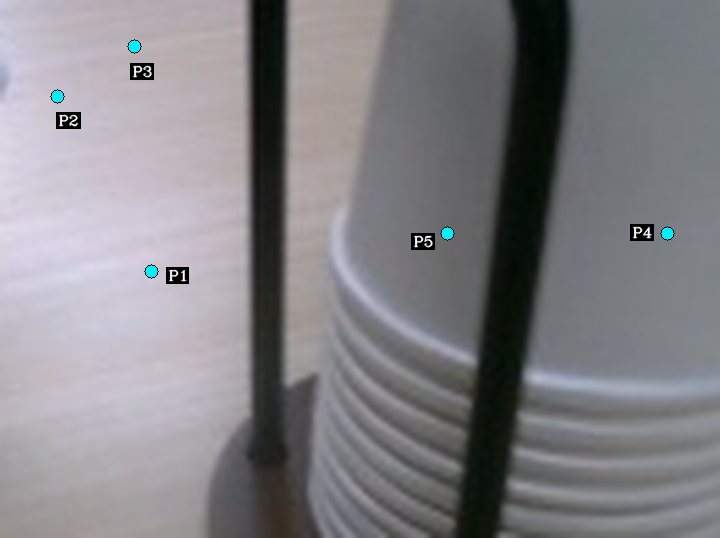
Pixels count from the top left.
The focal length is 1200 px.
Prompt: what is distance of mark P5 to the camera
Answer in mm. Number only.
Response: 166

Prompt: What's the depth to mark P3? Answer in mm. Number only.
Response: 456

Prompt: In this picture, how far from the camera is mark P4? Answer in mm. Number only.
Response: 159

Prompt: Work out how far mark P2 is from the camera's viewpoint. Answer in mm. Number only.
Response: 408

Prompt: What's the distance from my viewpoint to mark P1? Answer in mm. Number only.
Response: 308

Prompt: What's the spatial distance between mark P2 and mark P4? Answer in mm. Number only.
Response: 292

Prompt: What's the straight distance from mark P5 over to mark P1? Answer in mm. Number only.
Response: 156

